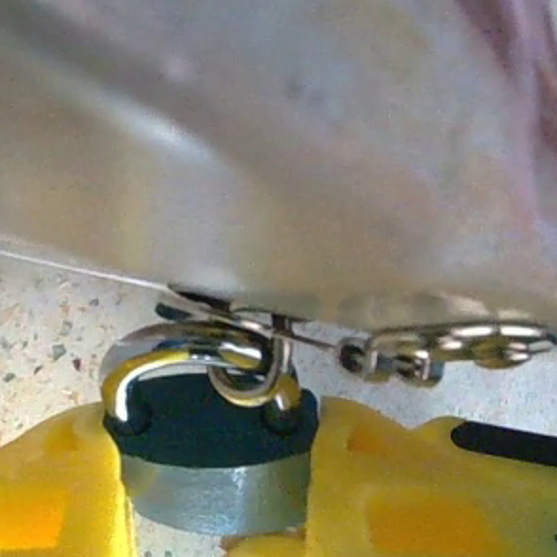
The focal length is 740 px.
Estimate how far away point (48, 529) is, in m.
0.071
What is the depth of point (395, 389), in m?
0.261
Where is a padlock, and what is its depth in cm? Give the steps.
Pixel: (213, 467)
Edges: (210, 324), (210, 533)
Span in pixels = 533 − 324 = 209 px
Physical span ≈ 2.4 cm
Distance = focal length × physical span ÷ span in pixels = 740 × 2.4 ÷ 209 = 8.5 cm
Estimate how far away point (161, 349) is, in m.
0.084
